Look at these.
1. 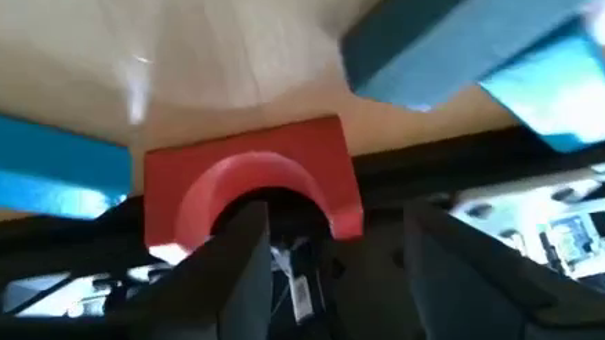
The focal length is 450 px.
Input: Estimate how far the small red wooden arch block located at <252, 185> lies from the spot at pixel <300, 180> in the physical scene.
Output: 2.0 centimeters
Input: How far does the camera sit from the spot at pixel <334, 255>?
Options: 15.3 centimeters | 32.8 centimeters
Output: 15.3 centimeters
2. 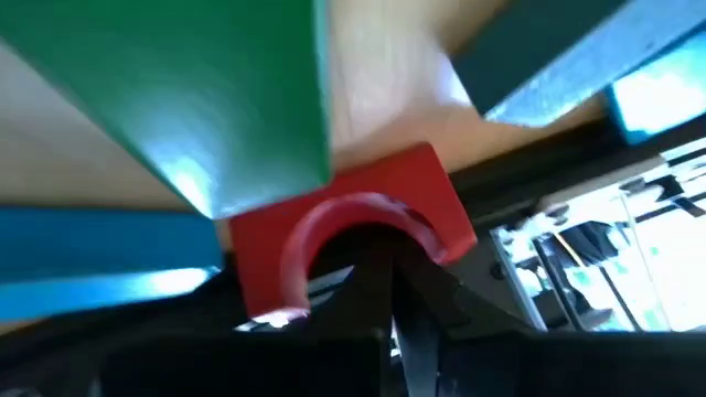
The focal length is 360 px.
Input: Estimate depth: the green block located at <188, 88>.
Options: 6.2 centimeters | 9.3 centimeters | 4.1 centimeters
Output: 4.1 centimeters
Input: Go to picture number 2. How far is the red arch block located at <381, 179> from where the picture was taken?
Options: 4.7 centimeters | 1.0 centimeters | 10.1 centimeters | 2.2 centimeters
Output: 10.1 centimeters
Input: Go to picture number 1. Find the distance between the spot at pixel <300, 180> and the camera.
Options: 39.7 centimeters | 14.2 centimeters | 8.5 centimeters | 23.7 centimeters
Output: 14.2 centimeters
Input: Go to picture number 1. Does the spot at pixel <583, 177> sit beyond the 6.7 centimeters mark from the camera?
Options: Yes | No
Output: Yes
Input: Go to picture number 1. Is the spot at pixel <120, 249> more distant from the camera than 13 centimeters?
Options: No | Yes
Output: Yes
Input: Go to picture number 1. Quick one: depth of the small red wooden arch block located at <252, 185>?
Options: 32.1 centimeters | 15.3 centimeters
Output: 15.3 centimeters
